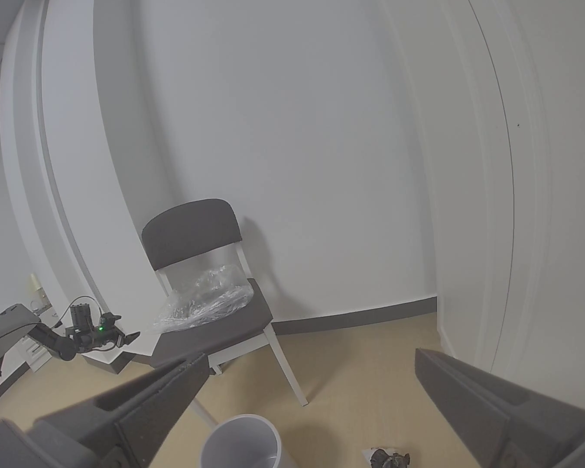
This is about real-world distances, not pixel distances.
The distance separating the spot at pixel <472, 187> and the spot at pixel <216, 300> is roughly 72 centimeters.
The distance of the spot at pixel <352, 143> from the spot at pixel <365, 197> is about 21 centimeters.
The spot at pixel <250, 288> and the spot at pixel <328, 256> sit about 41 centimeters from each other.
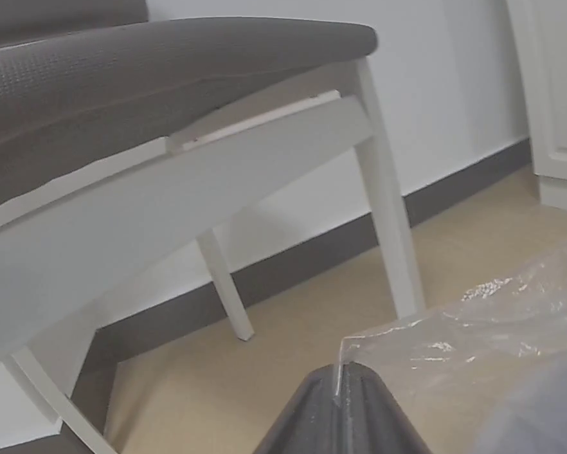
The distance separating the spot at pixel <195, 384> and the spot at pixel <466, 280> is roughly 53 centimeters.
The distance of the spot at pixel <333, 178> from the spot at pixel <413, 278> is about 44 centimeters.
The spot at pixel <230, 45> and the spot at pixel <342, 115> sit about 13 centimeters from each other.
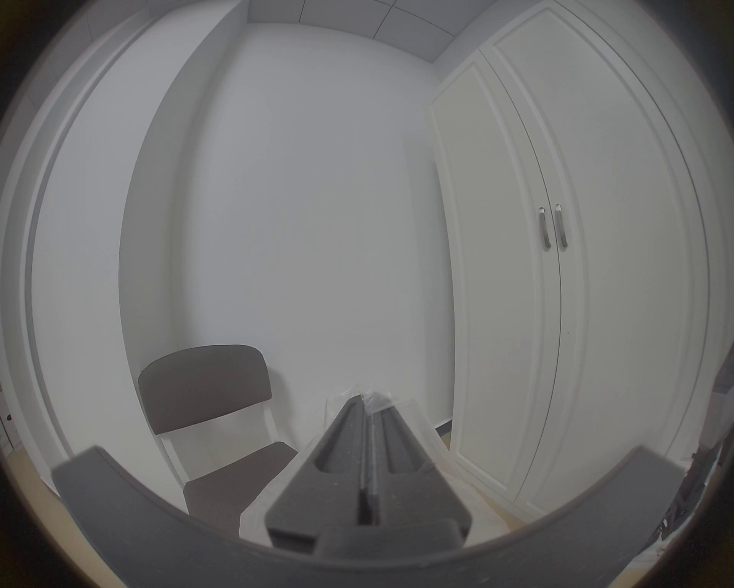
The distance separating the spot at pixel <220, 161> and the spot at pixel <454, 150> is roughly 91 centimeters.
The distance of the spot at pixel <447, 147> from the spot at pixel <449, 165> is about 8 centimeters.
The spot at pixel <457, 315> and the spot at pixel <494, 194> sit about 44 centimeters from each other.
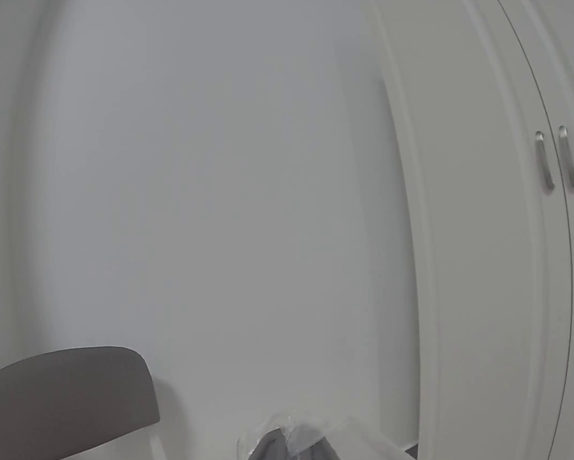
The distance separating the spot at pixel <172, 104> and the spot at pixel <460, 233> is roughly 82 centimeters.
The distance of the spot at pixel <464, 377> from the spot at pixel <75, 254> is about 101 centimeters.
The spot at pixel <528, 195> and the spot at pixel <50, 304> sit about 108 centimeters from each other.
